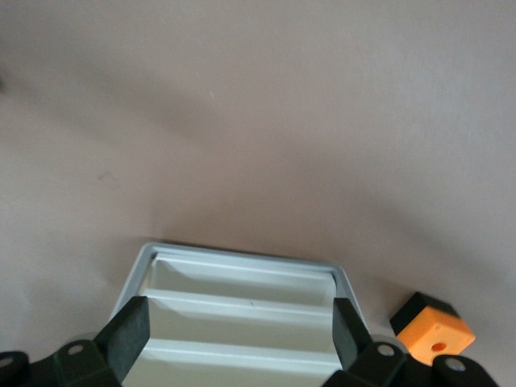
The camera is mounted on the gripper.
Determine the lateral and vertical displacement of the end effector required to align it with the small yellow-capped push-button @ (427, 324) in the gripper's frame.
Right by 25.1 centimeters, then down by 14.6 centimeters.
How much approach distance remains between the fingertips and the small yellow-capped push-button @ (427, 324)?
27.1 centimeters.
